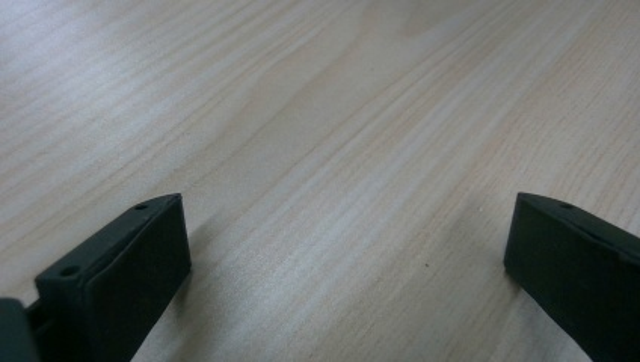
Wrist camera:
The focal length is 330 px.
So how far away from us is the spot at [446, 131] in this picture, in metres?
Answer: 0.123m
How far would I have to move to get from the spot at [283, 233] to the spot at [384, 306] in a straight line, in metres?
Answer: 0.037m
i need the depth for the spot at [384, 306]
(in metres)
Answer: 0.094m
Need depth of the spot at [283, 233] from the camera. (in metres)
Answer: 0.103m
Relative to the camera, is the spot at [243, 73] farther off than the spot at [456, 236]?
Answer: yes
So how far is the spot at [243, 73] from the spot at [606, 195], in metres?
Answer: 0.140m
